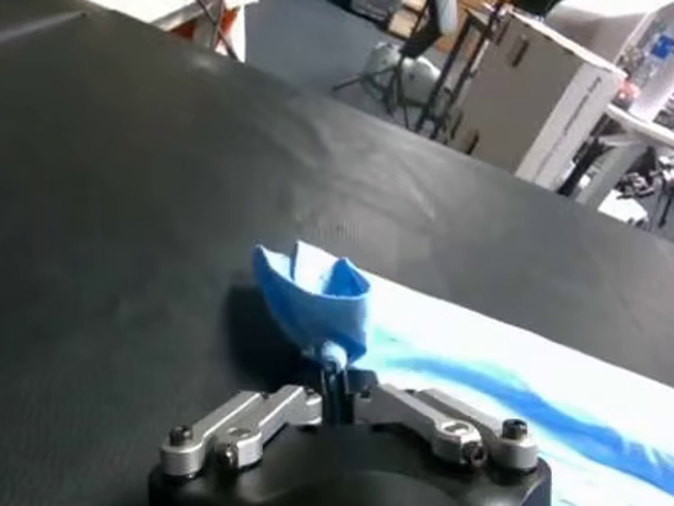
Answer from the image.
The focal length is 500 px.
depth to point column 291, row 17 (millimetres): 4227
point column 288, row 350 range from camera (millimetres): 242
camera distance point column 604, row 90 minus point column 178, row 168 (millimetres): 862
point column 636, row 442 range from camera (millimetres): 264
measured distance point column 636, row 442 to point column 288, row 350 (millimetres): 187
distant one of point column 320, row 121, point column 22, row 300: point column 320, row 121
point column 22, row 300 distance from point column 291, row 17 (millimetres): 4502
Euclidean point column 178, row 168–point column 604, row 90 (millimetres): 1170
